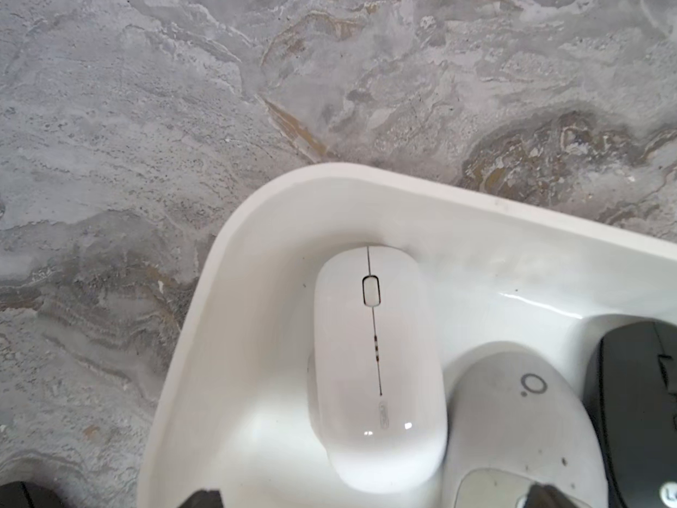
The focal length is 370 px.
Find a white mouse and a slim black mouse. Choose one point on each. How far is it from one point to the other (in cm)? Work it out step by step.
White mouse: pixel (377, 363), depth ≈ 15.4 cm
Slim black mouse: pixel (660, 409), depth ≈ 15.4 cm
Difference across the image ≈ 12.0 cm
Depth difference = 15.4 - 15.4 = 0.0 cm
Distance = √(difference across the image² + depth difference²) = √(12.0² + 0.0²) = 12.0 cm
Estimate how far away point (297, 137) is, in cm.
20.7
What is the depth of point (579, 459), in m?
0.146
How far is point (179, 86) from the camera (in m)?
0.216
